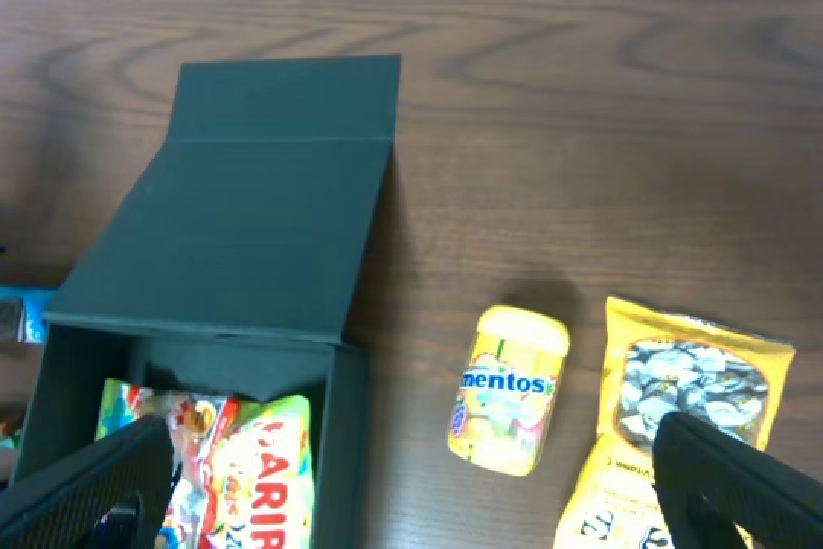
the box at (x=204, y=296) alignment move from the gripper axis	12.7 centimeters left / 7.1 centimeters down.
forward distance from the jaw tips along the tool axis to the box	20.2 centimeters.
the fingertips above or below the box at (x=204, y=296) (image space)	Below.
